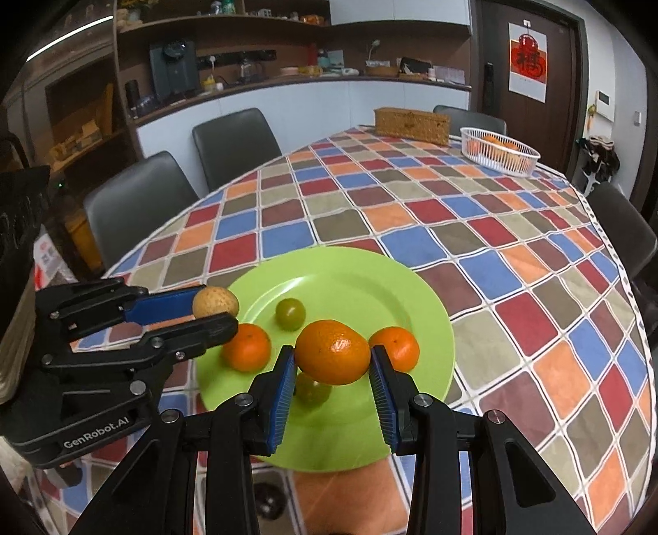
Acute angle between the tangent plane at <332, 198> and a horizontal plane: 0 deg
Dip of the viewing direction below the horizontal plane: 41 deg
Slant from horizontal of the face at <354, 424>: 22 deg
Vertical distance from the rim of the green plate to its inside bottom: 1.5 centimetres
